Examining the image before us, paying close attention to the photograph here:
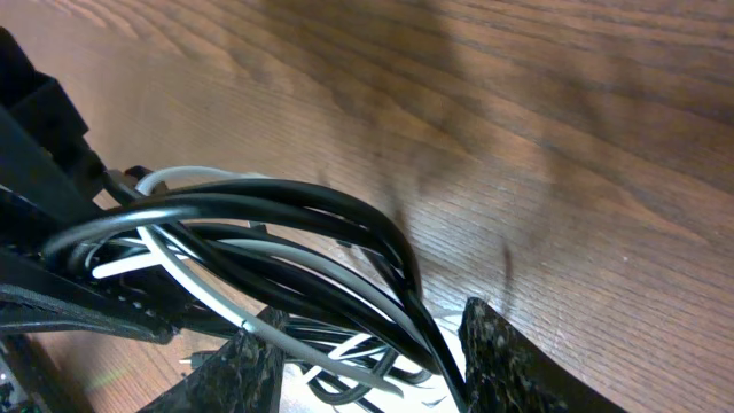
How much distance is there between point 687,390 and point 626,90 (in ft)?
0.444

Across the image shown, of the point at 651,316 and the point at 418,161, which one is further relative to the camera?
the point at 418,161

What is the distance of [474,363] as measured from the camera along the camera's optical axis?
8.3cm

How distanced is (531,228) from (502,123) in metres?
0.057

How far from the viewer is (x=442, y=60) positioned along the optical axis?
0.214 metres

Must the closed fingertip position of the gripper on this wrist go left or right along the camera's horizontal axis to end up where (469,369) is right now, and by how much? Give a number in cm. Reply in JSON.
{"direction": "right", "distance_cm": 2.5}

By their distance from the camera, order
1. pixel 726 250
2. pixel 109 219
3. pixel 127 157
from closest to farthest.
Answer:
pixel 109 219 < pixel 726 250 < pixel 127 157

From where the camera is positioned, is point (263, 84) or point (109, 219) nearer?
point (109, 219)

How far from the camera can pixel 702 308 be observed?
15.8cm

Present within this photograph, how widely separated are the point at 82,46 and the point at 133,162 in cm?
16.7

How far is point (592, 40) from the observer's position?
0.179 m

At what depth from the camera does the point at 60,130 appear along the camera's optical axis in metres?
0.137

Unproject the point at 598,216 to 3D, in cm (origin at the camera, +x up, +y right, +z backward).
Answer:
(-0.5, 11.2, -17.6)

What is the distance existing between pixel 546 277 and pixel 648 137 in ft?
0.260

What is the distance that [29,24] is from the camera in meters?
0.462

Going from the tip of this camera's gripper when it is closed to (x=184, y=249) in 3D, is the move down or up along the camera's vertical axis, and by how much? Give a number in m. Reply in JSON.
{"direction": "up", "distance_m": 0.024}

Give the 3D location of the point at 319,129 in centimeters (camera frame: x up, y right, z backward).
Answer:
(5.1, -3.0, -25.3)

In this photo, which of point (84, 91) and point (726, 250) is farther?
point (84, 91)

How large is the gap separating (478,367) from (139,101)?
0.384 m

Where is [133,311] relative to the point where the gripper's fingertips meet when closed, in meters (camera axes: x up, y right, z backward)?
(0.007, -0.059, 0.000)

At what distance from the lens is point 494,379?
2.86 inches

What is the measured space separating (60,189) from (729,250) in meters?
0.240

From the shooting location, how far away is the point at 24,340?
448 mm

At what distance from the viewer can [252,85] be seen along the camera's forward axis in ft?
0.927

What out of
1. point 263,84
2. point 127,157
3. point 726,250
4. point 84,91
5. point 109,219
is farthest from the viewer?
point 84,91

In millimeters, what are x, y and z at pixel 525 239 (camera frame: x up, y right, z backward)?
(-18, 84, -191)

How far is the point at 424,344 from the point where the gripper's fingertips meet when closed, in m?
0.019
